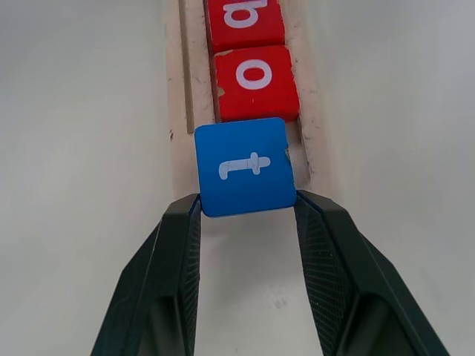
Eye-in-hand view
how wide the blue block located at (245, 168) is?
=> 3.0 centimeters.
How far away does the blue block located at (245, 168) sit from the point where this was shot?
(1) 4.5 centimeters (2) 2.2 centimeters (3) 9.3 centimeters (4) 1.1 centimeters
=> 3
